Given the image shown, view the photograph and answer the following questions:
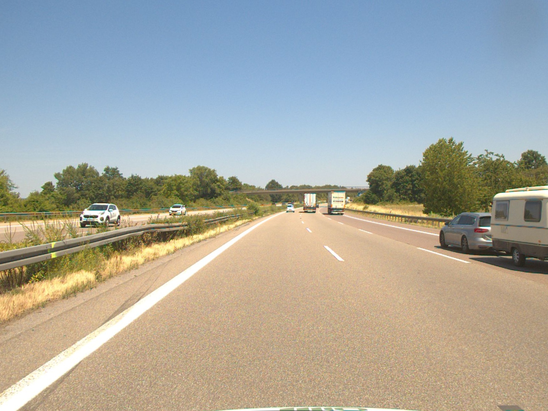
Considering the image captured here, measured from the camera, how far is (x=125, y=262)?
14.4 metres

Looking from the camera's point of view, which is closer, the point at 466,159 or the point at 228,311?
the point at 228,311

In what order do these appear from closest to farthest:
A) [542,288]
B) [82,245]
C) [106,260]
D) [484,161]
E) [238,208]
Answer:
[542,288], [82,245], [106,260], [238,208], [484,161]

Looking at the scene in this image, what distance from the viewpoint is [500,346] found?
615 centimetres

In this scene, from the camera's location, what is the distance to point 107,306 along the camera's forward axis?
28.1 feet

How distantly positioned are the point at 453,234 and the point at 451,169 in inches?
1493

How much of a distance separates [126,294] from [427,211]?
54.8m

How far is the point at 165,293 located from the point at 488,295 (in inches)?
229

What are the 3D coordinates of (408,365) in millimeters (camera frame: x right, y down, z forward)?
(1319, 1501, 5392)

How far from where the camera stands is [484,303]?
9066mm

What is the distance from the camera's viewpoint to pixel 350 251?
19.6 meters

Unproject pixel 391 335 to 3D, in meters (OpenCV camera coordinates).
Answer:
(1.41, 1.49, 6.62)

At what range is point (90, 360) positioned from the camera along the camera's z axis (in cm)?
551

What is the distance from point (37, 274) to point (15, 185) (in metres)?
51.0

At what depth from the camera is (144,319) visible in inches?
299

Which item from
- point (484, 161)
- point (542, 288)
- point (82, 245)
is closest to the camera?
point (542, 288)

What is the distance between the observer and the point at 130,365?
213 inches

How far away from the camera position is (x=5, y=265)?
9243mm

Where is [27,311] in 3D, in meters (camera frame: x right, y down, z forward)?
(-3.62, 1.49, 8.30)

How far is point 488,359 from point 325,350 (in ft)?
5.52

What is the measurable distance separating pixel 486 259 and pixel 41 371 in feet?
48.5

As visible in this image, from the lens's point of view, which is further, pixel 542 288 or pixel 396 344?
pixel 542 288

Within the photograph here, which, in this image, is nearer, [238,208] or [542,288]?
[542,288]
